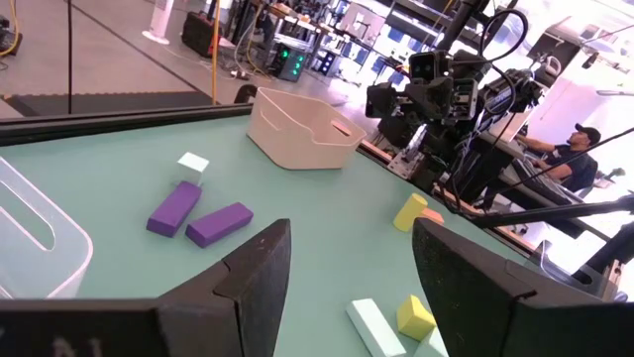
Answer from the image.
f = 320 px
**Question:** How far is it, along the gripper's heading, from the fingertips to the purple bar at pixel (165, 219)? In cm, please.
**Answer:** The purple bar at pixel (165, 219): 16.4 centimetres.

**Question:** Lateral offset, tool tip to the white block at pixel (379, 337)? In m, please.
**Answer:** 0.044 metres right or so.

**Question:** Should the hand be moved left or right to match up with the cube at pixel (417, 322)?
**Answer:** right

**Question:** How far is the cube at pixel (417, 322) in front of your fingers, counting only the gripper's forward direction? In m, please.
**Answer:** Something like 0.156 metres.

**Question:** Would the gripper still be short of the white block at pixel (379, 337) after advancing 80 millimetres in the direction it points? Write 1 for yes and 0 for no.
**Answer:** 1

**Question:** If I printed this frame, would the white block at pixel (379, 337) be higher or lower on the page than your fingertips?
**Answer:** In the frame, the white block at pixel (379, 337) appears lower than the fingertips.

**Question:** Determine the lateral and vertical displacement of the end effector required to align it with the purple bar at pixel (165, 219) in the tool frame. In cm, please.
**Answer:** Go 15.1 centimetres left and 7.6 centimetres down.

